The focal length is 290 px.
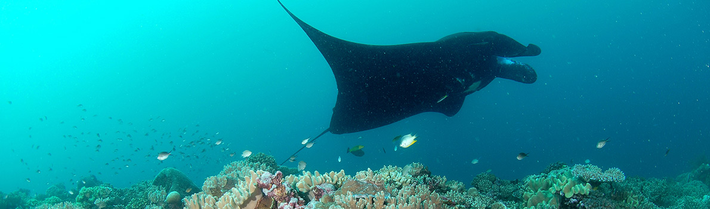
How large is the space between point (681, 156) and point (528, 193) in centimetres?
4978

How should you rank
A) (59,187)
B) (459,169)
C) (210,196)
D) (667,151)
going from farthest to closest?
(459,169) > (59,187) > (667,151) > (210,196)

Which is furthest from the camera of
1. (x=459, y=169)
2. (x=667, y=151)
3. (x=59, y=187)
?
(x=459, y=169)

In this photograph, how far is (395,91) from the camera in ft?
19.4

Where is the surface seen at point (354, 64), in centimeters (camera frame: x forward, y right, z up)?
(548, -2, 76)

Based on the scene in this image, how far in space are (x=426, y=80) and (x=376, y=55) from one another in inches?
47.7

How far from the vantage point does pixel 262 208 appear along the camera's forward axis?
2791 mm

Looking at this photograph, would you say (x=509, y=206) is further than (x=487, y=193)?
No

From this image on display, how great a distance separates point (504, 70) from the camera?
263 inches

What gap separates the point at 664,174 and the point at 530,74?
34817mm

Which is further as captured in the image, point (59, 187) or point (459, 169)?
point (459, 169)

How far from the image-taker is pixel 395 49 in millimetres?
5316

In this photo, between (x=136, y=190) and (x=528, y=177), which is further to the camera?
(x=136, y=190)

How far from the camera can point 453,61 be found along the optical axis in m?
5.57

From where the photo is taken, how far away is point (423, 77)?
575 centimetres

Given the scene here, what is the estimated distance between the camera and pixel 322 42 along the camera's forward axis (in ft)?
16.8

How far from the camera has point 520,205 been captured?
452 centimetres

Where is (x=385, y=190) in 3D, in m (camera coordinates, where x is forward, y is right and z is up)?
(3.19, 0.33, -0.95)

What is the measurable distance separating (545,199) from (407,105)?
116 inches

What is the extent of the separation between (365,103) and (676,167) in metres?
43.7

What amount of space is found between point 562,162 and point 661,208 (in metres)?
1.59

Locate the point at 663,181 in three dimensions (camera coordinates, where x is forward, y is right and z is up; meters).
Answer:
(7.70, 8.24, -2.05)

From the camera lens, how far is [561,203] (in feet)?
13.9
